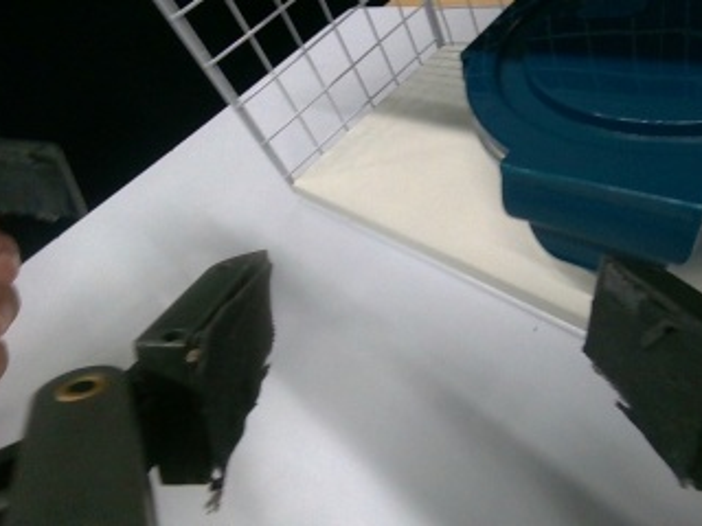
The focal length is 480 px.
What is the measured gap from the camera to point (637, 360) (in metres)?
0.079

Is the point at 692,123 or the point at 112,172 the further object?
the point at 112,172

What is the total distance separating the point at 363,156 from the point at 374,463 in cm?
17.8

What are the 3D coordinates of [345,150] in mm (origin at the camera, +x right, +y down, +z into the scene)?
(-3, -71, 302)

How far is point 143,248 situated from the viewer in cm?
35.9

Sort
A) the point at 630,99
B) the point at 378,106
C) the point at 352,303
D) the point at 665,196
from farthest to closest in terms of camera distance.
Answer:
the point at 378,106 → the point at 352,303 → the point at 630,99 → the point at 665,196

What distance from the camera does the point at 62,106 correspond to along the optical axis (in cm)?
53.4

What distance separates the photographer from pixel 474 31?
346 mm

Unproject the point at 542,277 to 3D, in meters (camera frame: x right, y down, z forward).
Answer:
(0.074, 0.005, 0.179)

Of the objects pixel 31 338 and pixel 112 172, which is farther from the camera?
pixel 112 172

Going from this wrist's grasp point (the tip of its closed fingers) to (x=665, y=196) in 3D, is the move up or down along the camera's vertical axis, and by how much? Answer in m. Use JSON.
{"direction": "up", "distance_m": 0.021}

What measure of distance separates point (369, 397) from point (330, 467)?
0.031 meters

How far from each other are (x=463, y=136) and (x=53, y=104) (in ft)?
1.563

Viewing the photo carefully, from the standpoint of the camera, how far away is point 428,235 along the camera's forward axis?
8.69 inches

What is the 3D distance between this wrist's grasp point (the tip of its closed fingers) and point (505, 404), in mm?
82

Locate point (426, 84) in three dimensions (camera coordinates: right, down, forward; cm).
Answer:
(5.0, -11.8, 31.2)

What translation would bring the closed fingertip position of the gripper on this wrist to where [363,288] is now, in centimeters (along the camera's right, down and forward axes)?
(-1.0, 0.6, 12.5)

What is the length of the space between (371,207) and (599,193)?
0.498 ft

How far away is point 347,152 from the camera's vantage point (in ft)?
0.978

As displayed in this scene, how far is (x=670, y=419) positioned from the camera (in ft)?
0.234

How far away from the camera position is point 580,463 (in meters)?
0.145

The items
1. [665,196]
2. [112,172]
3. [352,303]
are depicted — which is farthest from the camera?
[112,172]

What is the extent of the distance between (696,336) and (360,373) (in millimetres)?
151

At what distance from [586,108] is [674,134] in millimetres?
24

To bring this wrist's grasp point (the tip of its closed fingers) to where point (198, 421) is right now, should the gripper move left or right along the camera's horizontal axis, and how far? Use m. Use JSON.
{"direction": "left", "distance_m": 0.038}

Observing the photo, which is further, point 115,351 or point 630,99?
point 115,351

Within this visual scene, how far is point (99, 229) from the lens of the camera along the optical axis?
1.361 feet
